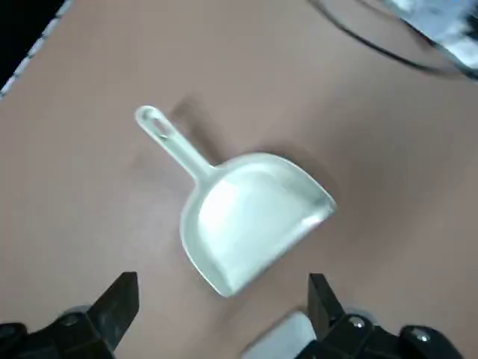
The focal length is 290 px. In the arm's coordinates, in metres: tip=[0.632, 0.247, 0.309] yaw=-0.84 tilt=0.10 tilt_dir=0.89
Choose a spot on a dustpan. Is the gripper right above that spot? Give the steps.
Dustpan: pixel (247, 218)
Going straight down, the gripper lands at: (241, 209)
Gap right in the picture ≈ 0.010 m
Gap up in the picture ≈ -0.014 m
Picture right, in the arm's axes = (cos(yaw), sin(yaw)) = (cos(-0.84), sin(-0.84)) = (0.667, -0.745)
Picture up, in the arm's axes = (-sin(yaw), cos(yaw)) = (0.745, 0.667)
Move = gap right * picture right + gap up * picture up = 0.010 * (0.667, -0.745) + (-0.014) * (0.745, 0.667) = (-0.004, -0.017) m
Goal = tip + move = (0.632, 0.247) + (-0.004, -0.017) = (0.628, 0.230) m
Length of the move = sqrt((-0.004)^2 + (-0.017)^2) = 0.017 m
Lined up (within 0.02 m)? 0.017 < 0.02, so yes
